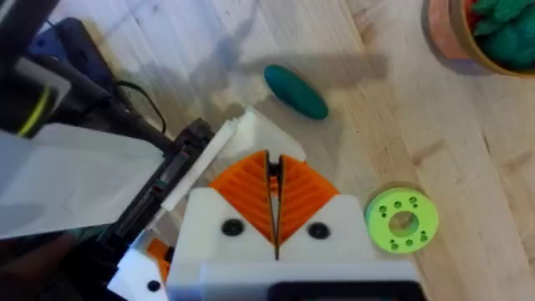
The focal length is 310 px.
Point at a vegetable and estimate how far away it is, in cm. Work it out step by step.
Pixel: (295, 92)
Endpoints: (264, 69), (326, 115)
Size in pixels = √((326 - 264)² + (115 - 69)²) = 77 px
True size ≈ 9.1 cm
Depth = focal length · true size / size in pixels = 310 · 9.1 / 77 = 36.6 cm
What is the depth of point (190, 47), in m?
0.37
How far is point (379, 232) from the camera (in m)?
0.40
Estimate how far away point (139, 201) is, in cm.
20.0
